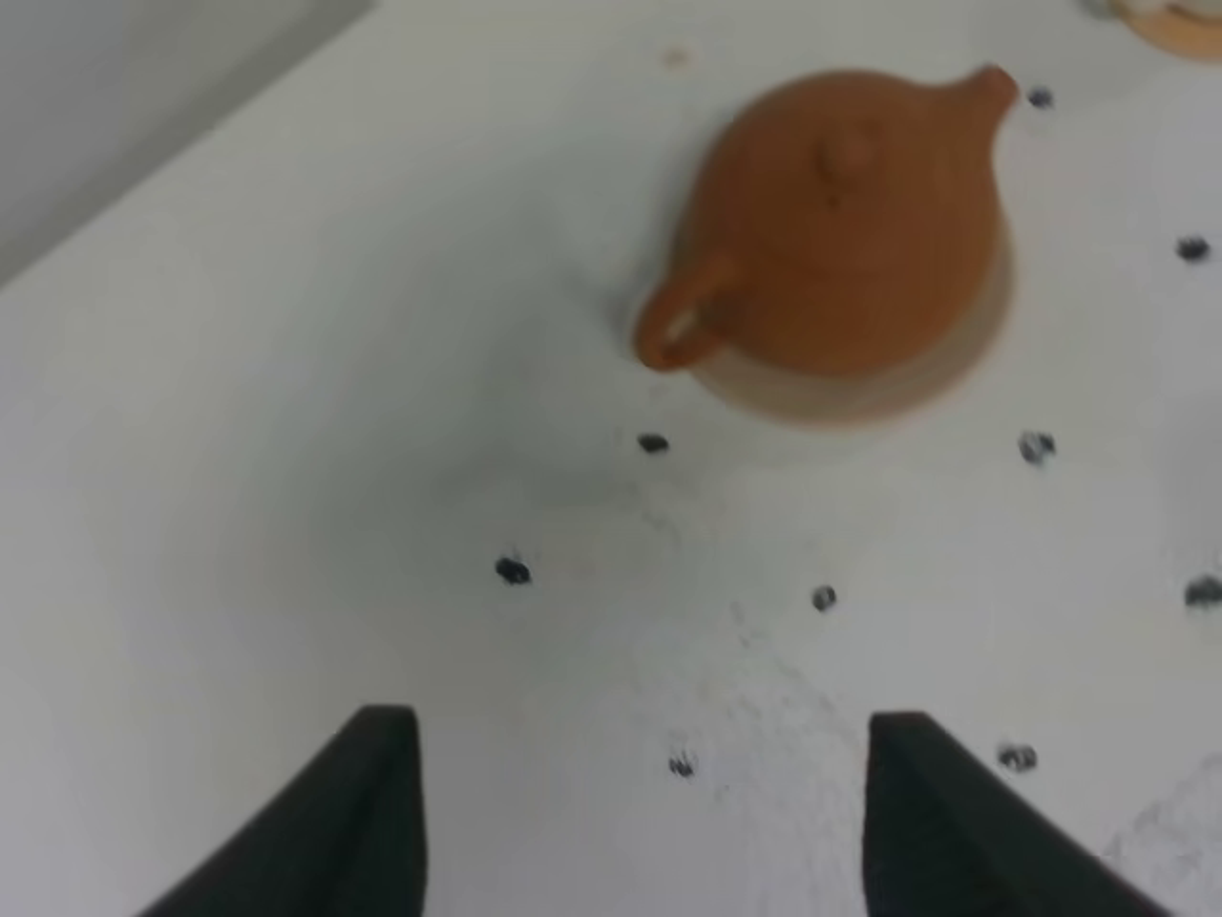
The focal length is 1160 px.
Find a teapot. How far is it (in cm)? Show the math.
Position in the image: (850, 218)
Endpoints: (683, 212), (998, 224)
Span in the image = √((998 - 683)² + (224 - 212)²) = 315 px
Real span ≈ 9.2 cm
Distance = focal length · real span / span in the image = 1160 · 9.2 / 315 = 33.9 cm
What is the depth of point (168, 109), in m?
0.444
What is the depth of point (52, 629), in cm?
39.1
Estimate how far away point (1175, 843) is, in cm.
30.8
